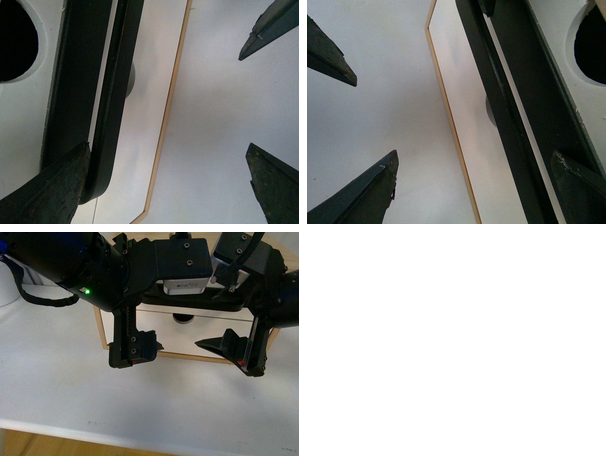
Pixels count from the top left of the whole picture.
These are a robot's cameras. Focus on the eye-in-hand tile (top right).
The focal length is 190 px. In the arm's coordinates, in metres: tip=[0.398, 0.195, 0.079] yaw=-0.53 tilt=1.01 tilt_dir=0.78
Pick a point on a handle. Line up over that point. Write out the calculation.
Handle: pixel (503, 116)
Where the gripper would land: (417, 178)
Error right in the image: about 0.007 m
Error up in the image: about 0.016 m
Image right, in the arm's axes = (cos(yaw), sin(yaw)) = (cos(-0.53), sin(-0.53)) = (0.863, -0.506)
Image up, in the arm's axes = (-sin(yaw), cos(yaw)) = (0.506, 0.863)
Move = error right * image right + error up * image up = 0.007 * (0.863, -0.506) + 0.016 * (0.506, 0.863) = (0.014, 0.010) m
Target = tip + move = (0.398, 0.195) + (0.014, 0.010) = (0.412, 0.205) m
Distance to move = sqrt(0.014^2 + 0.010^2) = 0.017 m
Lined up already (within 0.02 m)? 0.017 < 0.02, so yes
